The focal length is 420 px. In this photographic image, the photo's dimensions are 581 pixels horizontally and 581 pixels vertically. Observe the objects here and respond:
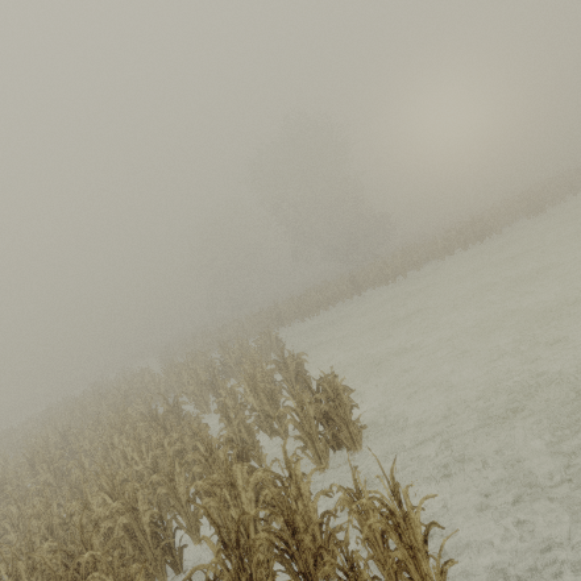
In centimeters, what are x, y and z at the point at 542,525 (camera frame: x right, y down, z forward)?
(313, 290, 576)

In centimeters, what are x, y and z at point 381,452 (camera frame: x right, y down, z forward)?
(183, 327, 908)

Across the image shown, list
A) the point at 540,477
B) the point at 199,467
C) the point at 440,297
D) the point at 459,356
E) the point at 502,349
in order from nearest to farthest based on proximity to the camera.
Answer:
the point at 540,477 → the point at 199,467 → the point at 502,349 → the point at 459,356 → the point at 440,297

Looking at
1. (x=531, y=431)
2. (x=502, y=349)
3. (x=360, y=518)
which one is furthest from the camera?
(x=502, y=349)

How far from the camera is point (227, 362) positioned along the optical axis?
21.6 meters

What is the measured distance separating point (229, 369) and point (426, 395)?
1123 cm

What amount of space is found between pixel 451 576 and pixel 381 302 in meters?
20.4

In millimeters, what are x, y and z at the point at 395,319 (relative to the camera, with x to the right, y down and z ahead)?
(4764, 1251, 19798)

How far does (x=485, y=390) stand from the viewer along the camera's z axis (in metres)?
9.90

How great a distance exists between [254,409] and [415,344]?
6.53 m

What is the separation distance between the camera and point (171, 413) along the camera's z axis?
13589 mm

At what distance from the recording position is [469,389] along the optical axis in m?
10.3

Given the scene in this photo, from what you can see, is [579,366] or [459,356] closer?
[579,366]

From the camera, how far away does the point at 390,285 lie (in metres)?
30.2

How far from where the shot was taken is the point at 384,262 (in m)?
31.6

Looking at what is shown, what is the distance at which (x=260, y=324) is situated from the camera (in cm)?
3260

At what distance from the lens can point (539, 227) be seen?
27.3 meters

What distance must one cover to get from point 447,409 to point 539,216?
89.4ft

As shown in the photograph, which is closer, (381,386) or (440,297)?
(381,386)

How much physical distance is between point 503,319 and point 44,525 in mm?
13412

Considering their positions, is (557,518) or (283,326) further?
(283,326)

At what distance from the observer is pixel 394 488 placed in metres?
4.92
